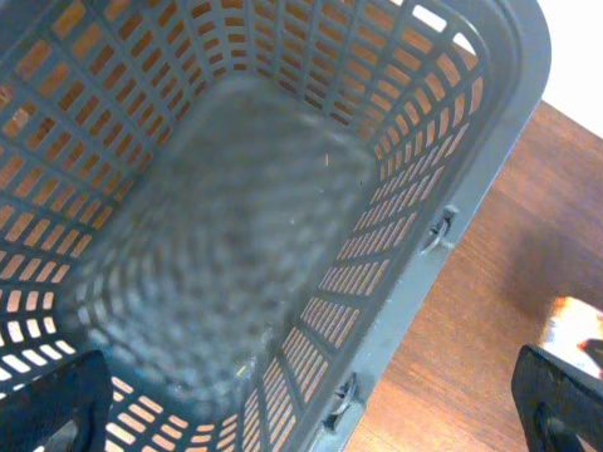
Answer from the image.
Prompt: How far does the hand have to reach forward to get level with the grey basket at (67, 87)? No need to be exact.
Response: Roughly 242 millimetres ahead of the tips.

Prompt: how much do i slide the jaws over and up or down so they're lined up on the grey basket
No need to be exact.
Response: Approximately 183 millimetres to the left and 34 millimetres up.

